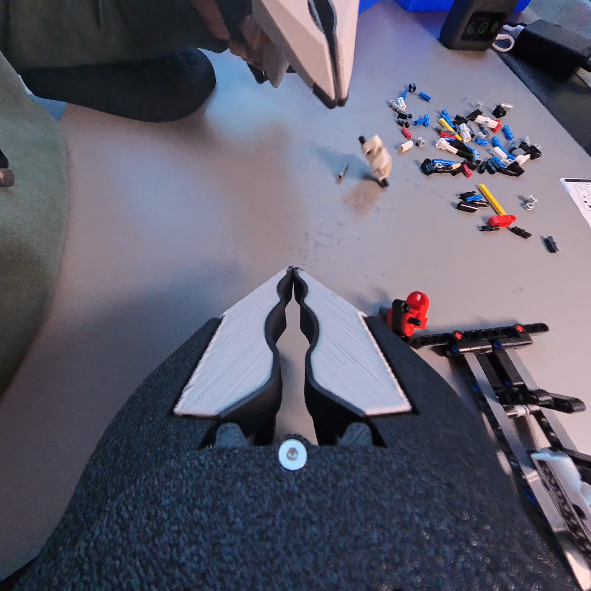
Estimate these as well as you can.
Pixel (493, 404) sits 15 cm from the camera.
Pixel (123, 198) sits 21 cm from the camera.
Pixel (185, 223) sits 20 cm from the camera.
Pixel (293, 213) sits 22 cm from the camera.
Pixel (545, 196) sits 26 cm from the camera.
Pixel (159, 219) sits 20 cm from the camera.
